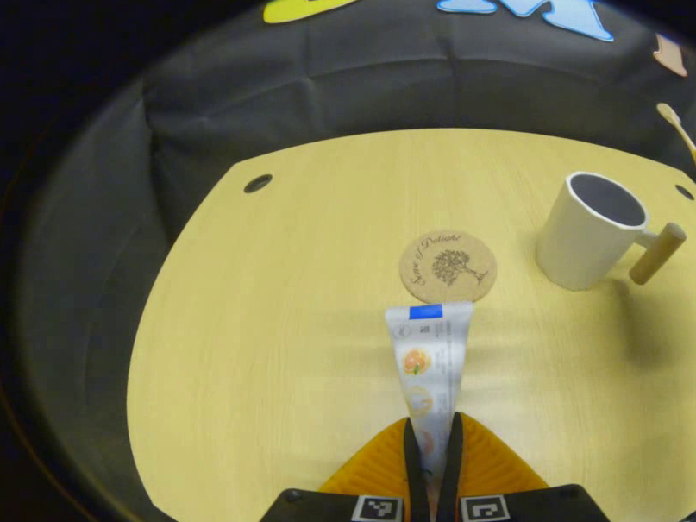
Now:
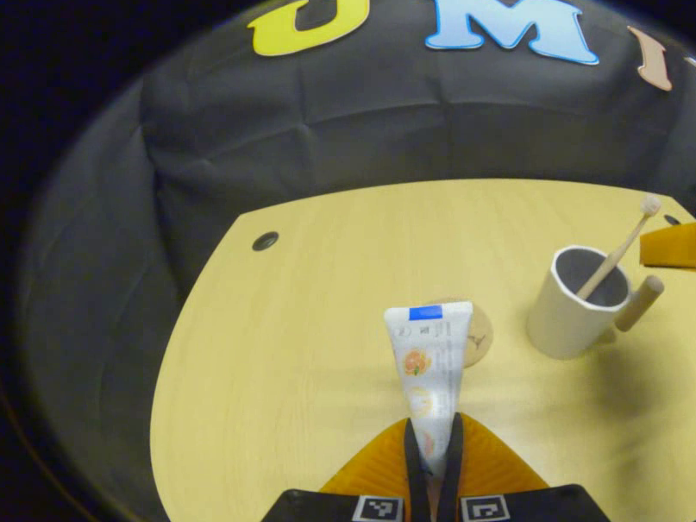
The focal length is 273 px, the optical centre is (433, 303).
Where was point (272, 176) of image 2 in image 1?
[274, 126]
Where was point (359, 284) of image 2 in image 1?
[350, 216]
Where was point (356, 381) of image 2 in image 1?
[335, 311]
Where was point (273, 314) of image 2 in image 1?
[259, 248]
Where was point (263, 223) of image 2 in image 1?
[257, 168]
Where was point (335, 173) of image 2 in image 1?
[338, 122]
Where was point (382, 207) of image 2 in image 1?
[382, 151]
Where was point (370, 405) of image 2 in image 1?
[348, 336]
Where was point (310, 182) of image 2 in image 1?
[311, 131]
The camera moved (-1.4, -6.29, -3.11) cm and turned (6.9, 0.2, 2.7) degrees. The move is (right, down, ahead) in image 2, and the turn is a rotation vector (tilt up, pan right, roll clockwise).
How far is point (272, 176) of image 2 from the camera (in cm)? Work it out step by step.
In image 1: (274, 126)
Lens distortion: too large to triangulate
Depth ≈ 59.3 cm
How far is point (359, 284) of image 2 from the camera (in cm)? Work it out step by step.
In image 1: (350, 216)
Lens distortion: too large to triangulate
Depth ≈ 44.1 cm
